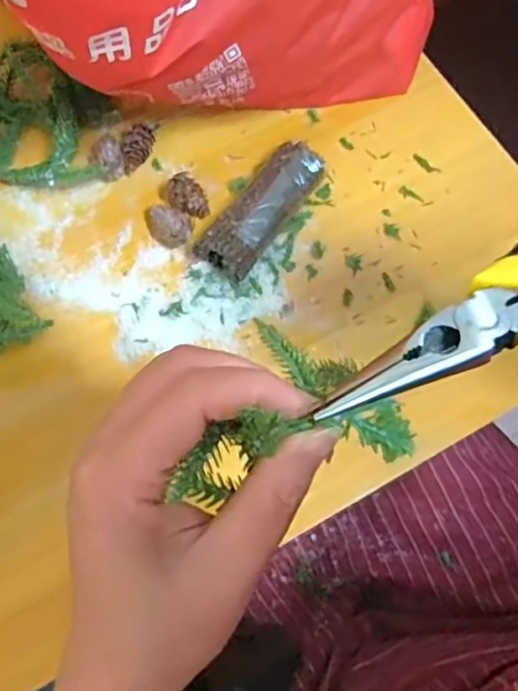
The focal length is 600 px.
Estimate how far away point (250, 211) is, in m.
0.397
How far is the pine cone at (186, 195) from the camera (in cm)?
41.7
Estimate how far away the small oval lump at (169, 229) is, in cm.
40.9
